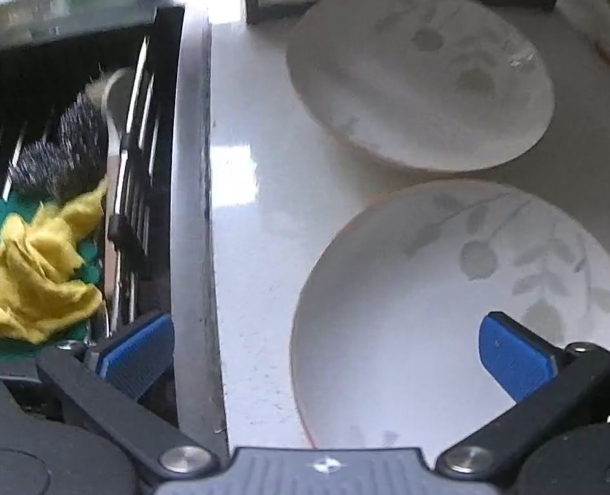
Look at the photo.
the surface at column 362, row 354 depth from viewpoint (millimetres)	236
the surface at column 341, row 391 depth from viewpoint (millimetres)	220
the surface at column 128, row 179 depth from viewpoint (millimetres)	318
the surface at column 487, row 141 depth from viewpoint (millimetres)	295
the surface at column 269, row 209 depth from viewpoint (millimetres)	284
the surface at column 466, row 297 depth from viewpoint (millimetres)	256
